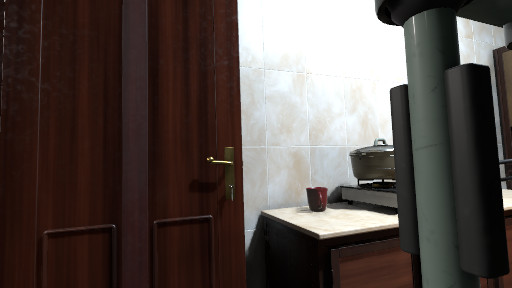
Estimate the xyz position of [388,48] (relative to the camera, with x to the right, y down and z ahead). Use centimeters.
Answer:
(84.8, -61.1, 171.1)

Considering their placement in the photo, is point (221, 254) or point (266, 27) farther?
point (266, 27)

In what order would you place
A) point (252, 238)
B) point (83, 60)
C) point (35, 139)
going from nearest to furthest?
point (35, 139)
point (83, 60)
point (252, 238)

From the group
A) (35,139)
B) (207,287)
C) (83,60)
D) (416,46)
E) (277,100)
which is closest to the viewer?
(416,46)

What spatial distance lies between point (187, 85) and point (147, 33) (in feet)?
0.841

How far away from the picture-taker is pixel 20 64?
0.933m

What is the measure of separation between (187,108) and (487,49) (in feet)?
7.845

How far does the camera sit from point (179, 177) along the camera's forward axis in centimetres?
107.5

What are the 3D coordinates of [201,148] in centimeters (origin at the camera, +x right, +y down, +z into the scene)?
(-22.7, 1.9, 111.3)

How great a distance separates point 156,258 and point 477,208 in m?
1.050

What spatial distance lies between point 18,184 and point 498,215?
121.4 cm

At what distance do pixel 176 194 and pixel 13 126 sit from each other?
593 millimetres

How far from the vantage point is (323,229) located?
35.33 inches

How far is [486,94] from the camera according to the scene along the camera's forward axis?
0.713ft

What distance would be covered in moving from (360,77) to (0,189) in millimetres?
1732

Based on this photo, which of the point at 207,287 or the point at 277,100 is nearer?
the point at 207,287

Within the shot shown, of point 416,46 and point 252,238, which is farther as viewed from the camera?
point 252,238

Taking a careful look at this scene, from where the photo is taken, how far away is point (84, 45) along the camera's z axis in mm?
1005

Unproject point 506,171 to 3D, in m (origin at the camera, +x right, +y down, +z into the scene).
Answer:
(1.902, 0.209, 2.032)

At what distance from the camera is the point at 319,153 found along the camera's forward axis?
146.0 cm

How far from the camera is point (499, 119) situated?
2075mm

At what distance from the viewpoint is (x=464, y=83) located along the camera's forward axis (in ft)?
0.711

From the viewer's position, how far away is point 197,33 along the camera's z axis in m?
1.147
